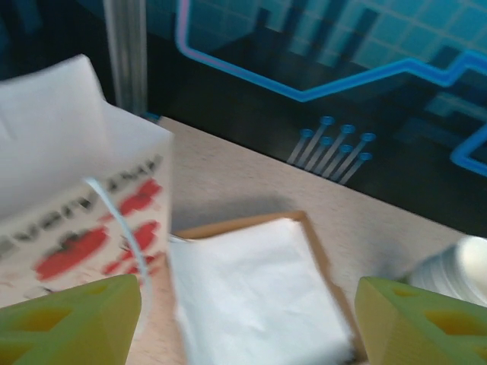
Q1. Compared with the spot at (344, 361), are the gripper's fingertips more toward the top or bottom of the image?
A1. top

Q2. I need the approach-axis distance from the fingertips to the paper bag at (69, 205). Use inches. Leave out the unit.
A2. 3

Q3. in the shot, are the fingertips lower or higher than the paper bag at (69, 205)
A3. lower

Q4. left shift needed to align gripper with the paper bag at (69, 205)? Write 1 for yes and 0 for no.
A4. 1

